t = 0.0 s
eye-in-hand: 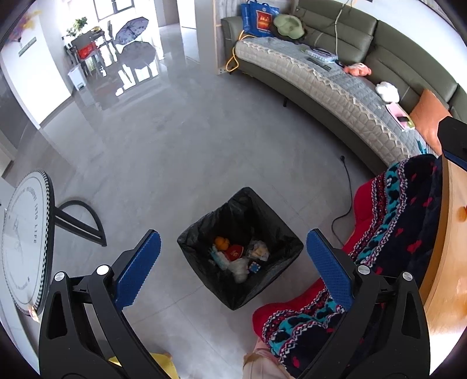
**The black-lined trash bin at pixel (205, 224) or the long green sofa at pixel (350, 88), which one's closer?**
the black-lined trash bin

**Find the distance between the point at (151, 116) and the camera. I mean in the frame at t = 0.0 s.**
about 1233 millimetres

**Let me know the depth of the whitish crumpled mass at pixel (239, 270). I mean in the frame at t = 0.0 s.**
about 697 millimetres

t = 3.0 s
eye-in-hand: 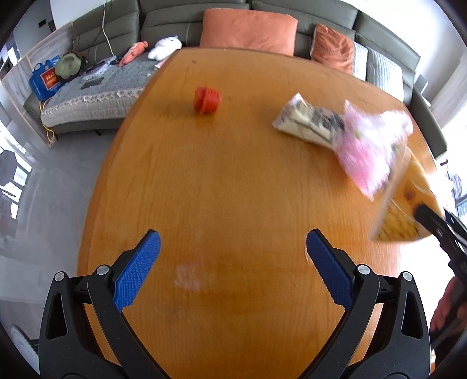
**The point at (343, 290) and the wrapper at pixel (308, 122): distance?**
about 214 millimetres

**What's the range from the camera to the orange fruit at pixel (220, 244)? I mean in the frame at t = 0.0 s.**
about 742 millimetres

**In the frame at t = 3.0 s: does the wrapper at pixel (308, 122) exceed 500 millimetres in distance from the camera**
nope

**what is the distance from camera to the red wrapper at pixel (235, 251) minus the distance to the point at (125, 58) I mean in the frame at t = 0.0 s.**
about -1367 millimetres

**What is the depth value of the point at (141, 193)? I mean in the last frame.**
about 188 millimetres

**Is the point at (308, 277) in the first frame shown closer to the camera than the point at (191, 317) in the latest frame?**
nope

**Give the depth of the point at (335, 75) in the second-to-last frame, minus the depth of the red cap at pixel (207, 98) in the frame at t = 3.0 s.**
588 millimetres

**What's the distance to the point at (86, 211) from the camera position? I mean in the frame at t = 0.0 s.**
about 823 millimetres

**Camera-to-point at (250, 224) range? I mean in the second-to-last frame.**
about 736 millimetres

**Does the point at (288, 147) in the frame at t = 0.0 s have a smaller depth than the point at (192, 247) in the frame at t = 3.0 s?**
nope

